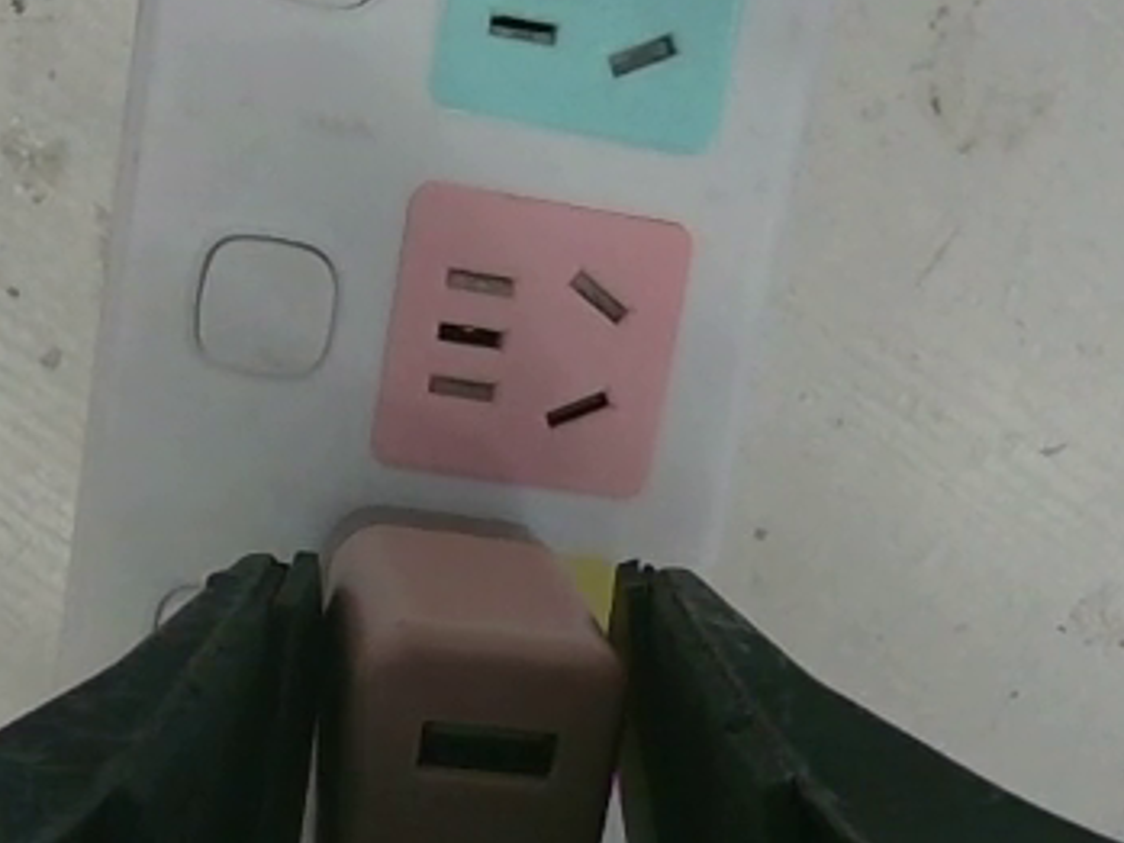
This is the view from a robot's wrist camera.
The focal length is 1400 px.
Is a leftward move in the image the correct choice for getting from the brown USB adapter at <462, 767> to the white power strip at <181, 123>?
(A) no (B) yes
B

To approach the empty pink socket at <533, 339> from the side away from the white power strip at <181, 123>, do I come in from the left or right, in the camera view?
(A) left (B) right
B

